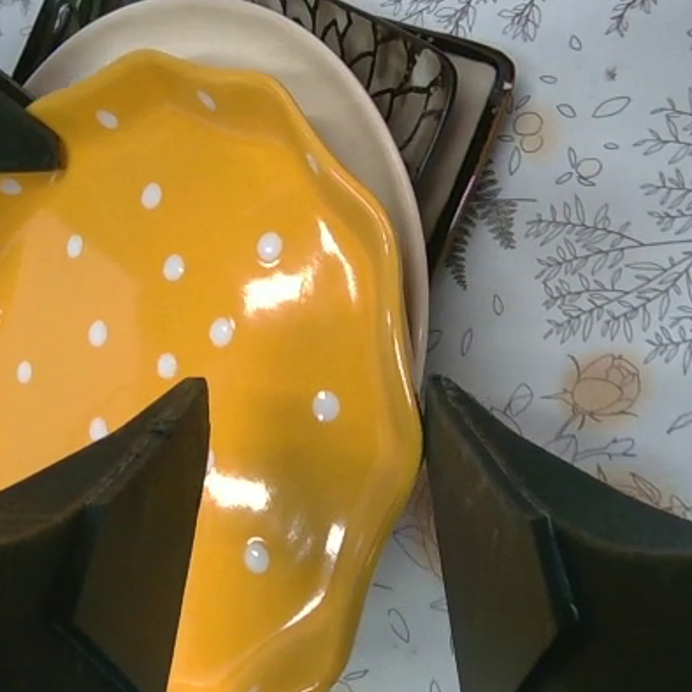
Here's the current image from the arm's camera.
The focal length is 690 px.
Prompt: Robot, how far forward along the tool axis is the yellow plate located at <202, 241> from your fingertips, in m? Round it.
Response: 0.06

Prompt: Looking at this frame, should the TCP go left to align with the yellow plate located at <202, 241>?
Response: Yes

